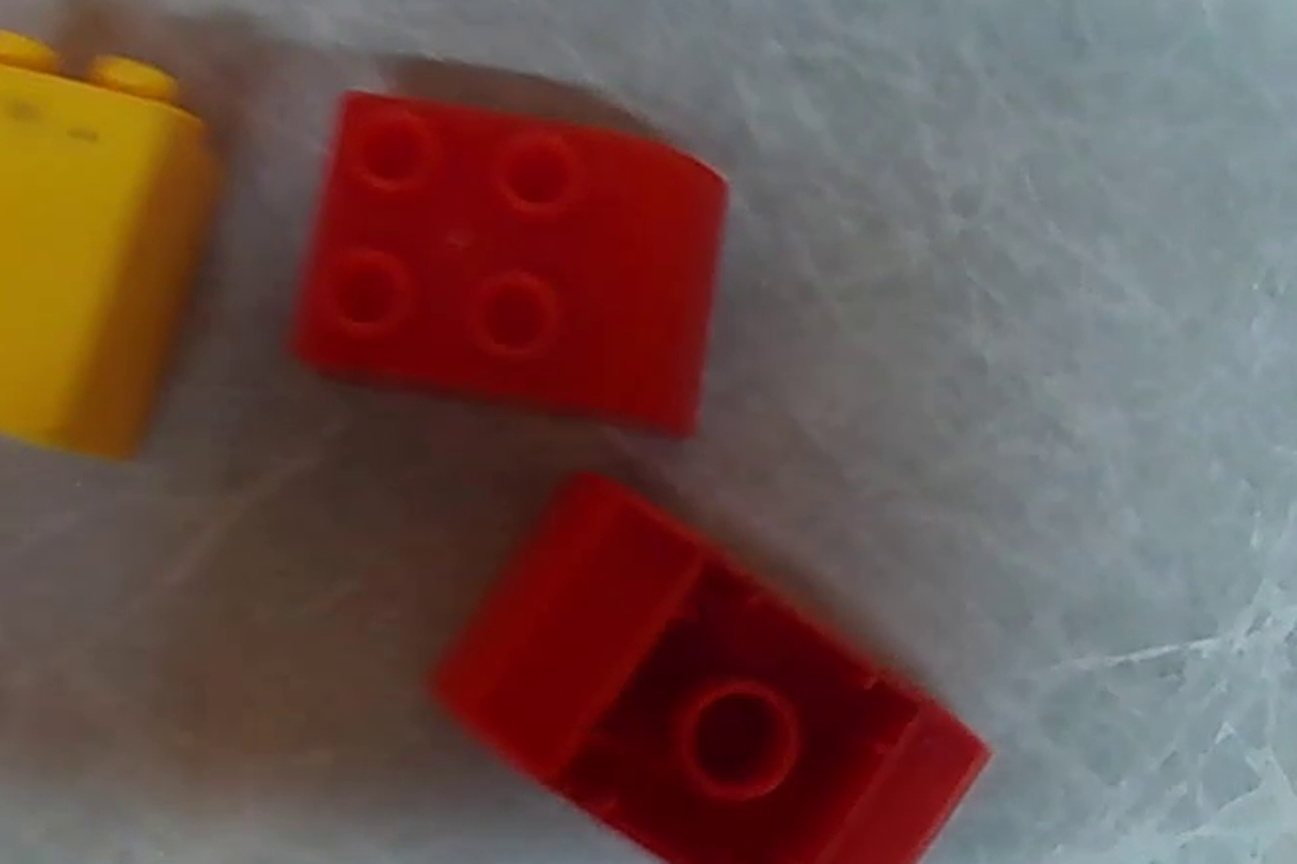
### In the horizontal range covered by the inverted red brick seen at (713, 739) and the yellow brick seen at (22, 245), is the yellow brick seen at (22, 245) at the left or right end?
left

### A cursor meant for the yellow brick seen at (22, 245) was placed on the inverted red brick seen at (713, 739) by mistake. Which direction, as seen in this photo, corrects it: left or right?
left

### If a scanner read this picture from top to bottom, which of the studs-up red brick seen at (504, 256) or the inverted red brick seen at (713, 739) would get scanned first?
the studs-up red brick

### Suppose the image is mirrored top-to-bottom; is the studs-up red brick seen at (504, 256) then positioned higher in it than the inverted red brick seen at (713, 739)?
no

